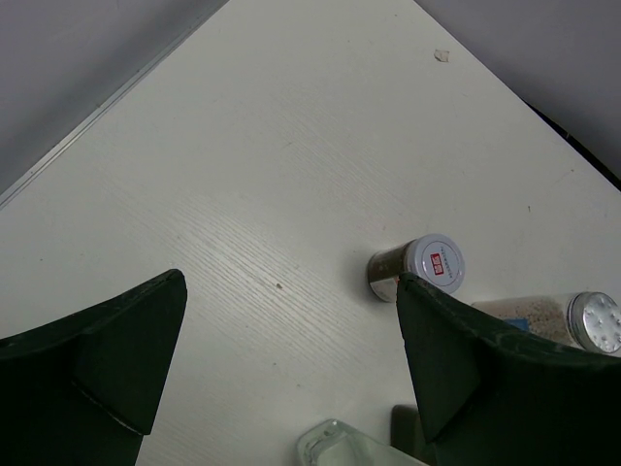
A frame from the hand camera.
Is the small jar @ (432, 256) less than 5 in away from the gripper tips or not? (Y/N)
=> N.
